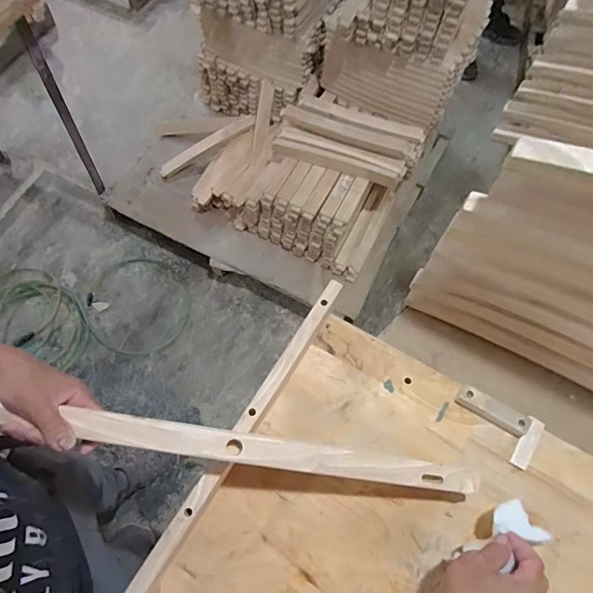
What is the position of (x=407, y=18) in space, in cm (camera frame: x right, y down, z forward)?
(29.1, -74.0, 133.5)

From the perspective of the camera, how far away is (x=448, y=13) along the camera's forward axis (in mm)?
1300

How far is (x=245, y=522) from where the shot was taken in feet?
1.753

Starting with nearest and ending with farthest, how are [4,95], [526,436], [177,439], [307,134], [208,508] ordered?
[177,439], [208,508], [526,436], [307,134], [4,95]

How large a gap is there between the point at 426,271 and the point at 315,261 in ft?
2.935

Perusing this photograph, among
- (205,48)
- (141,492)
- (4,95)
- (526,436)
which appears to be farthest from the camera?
(4,95)

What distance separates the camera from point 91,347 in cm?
146.8

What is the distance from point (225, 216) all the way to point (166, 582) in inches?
51.54

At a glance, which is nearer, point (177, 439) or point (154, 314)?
point (177, 439)

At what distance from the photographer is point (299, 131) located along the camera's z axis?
1.541m

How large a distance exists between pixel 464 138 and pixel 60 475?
212.4 centimetres

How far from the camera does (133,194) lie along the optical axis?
1.669 m

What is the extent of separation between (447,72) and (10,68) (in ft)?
5.672

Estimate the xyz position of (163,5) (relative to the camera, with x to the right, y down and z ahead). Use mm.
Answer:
(-672, -1411, 2350)

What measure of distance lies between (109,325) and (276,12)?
1129 millimetres

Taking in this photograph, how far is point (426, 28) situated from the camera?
1.344 meters

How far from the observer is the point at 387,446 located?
1.921 ft

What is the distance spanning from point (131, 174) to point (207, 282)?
525mm

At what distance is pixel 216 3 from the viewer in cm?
153.2

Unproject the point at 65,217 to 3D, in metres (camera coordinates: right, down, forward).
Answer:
(-0.903, -0.297, 1.724)

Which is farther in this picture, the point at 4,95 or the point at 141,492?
the point at 4,95

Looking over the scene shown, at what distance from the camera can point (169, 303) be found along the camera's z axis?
1612mm
